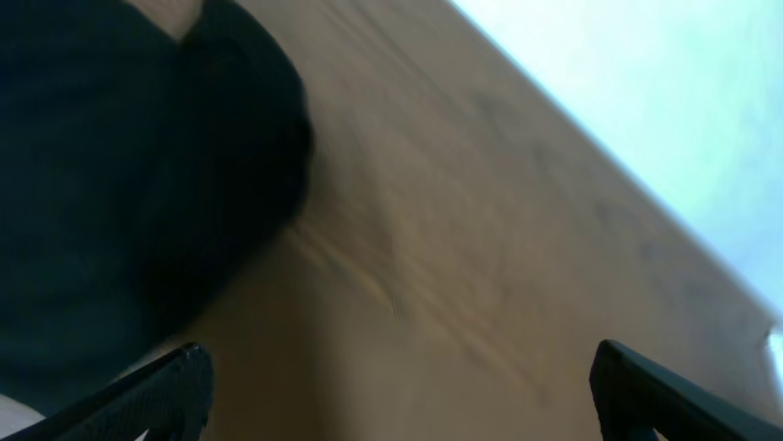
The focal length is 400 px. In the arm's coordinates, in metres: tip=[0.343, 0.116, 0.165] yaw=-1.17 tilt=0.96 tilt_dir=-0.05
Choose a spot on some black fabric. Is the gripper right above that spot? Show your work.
Black fabric: at (155, 136)
Where the gripper would land: (236, 369)
Offset right in the image ≈ -0.066 m
Offset up in the image ≈ 0.110 m
Image right, in the arm's axes = (cos(yaw), sin(yaw)) = (cos(-1.17), sin(-1.17)) = (0.390, -0.921)
Image up, in the arm's axes = (-sin(yaw), cos(yaw)) = (0.921, 0.390)
Move = offset right · image right + offset up · image up = -0.066 · (0.390, -0.921) + 0.110 · (0.921, 0.390) = (0.076, 0.104) m
Goal = tip + move = (0.343, 0.116) + (0.076, 0.104) = (0.419, 0.220) m
Distance to move = √(0.076² + 0.104²) = 0.129 m
Lined up (within 0.02 m)? 0.129 ≥ 0.02, so no
